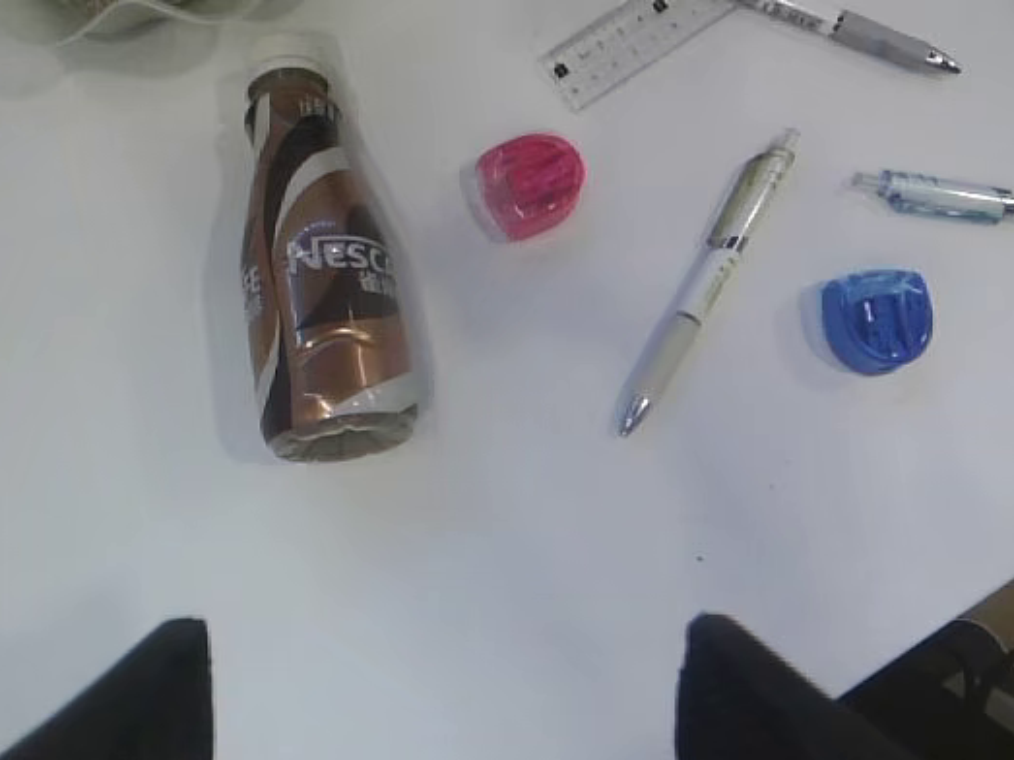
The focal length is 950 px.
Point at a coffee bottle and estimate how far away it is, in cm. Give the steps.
Position in the image: (326, 334)
Edge pixels: (242, 257), (383, 237)
Span in the image = √((383 − 242)² + (257 − 237)²) = 142 px
True span ≈ 5.2 cm
Depth = focal length × true span / span in the image = 950 × 5.2 / 142 = 34.8 cm
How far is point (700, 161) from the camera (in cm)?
40.3
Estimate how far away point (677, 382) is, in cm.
38.5
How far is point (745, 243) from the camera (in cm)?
38.9
